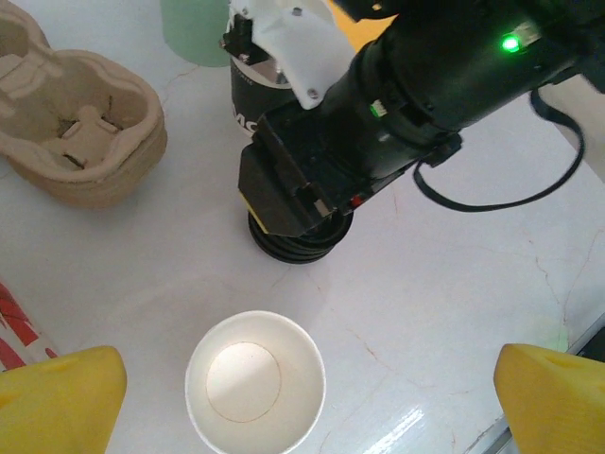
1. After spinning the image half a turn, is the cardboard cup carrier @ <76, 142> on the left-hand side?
no
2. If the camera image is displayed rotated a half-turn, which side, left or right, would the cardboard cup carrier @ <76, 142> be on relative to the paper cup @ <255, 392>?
right
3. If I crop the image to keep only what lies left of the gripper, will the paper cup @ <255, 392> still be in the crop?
yes
